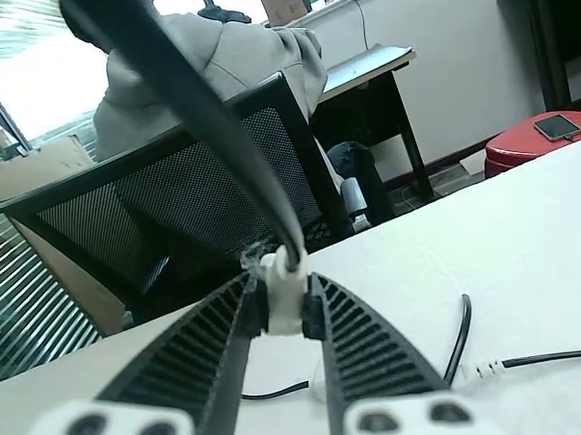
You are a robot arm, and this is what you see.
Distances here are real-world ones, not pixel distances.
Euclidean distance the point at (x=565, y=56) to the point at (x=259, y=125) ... 1.401 meters
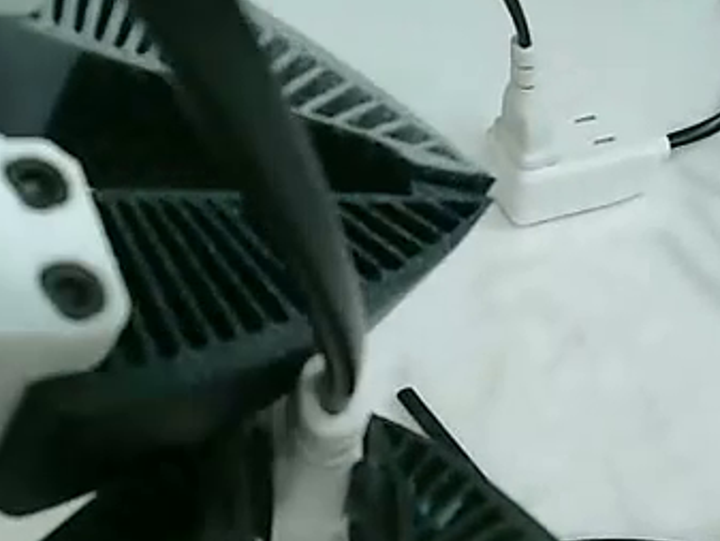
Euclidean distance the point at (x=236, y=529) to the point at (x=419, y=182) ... 0.055 meters
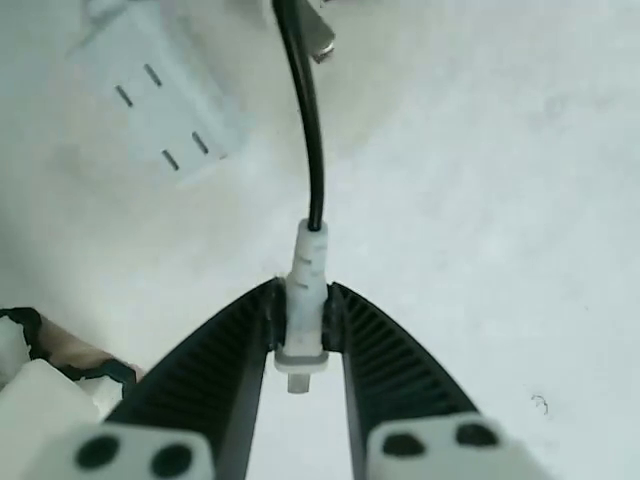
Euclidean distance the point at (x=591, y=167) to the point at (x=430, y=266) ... 0.062 meters
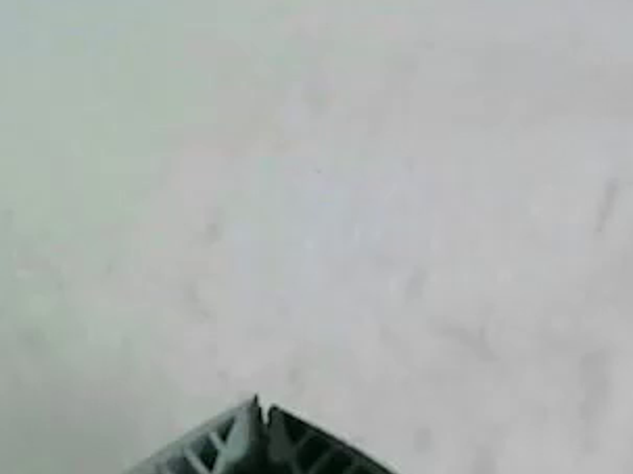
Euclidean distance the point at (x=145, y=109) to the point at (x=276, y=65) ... 0.035 meters
